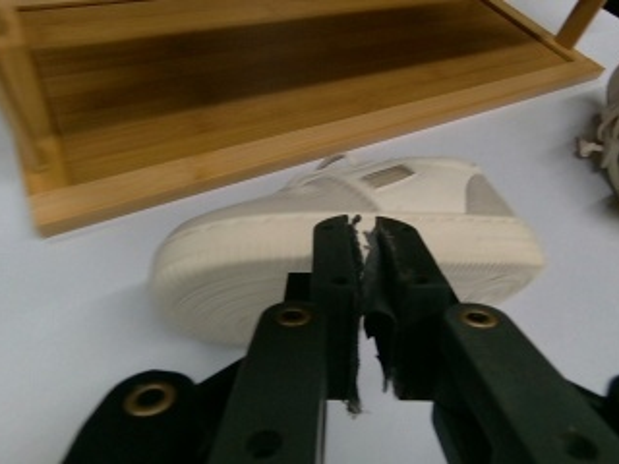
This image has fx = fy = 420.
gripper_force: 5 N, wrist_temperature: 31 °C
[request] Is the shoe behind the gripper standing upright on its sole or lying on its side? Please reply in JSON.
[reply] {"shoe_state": "lying on its side"}
[request] Estimate depth: the surface at (378,391). (Unit: centimetres) Leave out the unit.
[reply] 17.9
[request] I want to know how far the surface at (31,238) is from the camera. (Unit: centimetres) Leave out the unit.
[reply] 20.1
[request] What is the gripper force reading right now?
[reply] 5 N
[request] What distance is the surface at (26,82) from the camera at in centimetres? Leave out the unit.
[reply] 25.7
[request] What's the distance from my viewpoint to the point at (236,95) in centimetres? Leave out the unit.
[reply] 28.2
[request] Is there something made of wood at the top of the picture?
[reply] Yes, there is a wooden rack or tray-like frame at the top.
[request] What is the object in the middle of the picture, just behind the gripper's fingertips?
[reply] It is a white or cream shoe.
